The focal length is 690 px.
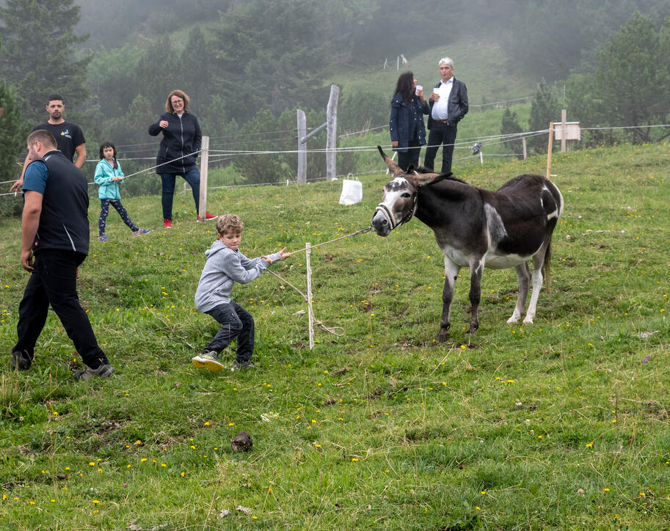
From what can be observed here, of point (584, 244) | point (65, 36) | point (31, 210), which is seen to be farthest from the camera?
point (65, 36)

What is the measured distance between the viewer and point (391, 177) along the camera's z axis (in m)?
16.5

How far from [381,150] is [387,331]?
2.02 meters

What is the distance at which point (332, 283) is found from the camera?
9797 millimetres

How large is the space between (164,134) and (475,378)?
27.7ft

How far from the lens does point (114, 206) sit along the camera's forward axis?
12.5m

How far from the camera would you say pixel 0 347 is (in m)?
7.02

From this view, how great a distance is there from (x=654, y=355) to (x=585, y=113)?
28.4m

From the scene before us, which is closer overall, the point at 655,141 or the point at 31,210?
the point at 31,210

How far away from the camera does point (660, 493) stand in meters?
3.95

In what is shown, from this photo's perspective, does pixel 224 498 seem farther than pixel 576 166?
No

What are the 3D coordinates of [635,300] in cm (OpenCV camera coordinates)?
(347, 40, 801)

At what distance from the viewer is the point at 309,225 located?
12758 mm

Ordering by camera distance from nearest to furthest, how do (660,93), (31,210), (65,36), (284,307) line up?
1. (31,210)
2. (284,307)
3. (660,93)
4. (65,36)

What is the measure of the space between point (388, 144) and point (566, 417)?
32230 millimetres

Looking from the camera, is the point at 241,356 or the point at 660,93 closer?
the point at 241,356

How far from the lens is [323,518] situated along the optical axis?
13.1 feet

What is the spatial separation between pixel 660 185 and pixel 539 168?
2862 millimetres

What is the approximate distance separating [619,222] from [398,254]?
409 centimetres

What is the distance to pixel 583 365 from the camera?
20.3 ft

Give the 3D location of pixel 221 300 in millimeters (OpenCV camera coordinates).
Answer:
(-1066, 329, 6539)

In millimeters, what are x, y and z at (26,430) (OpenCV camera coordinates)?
(-2422, 1294, 5449)

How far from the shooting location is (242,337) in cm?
677
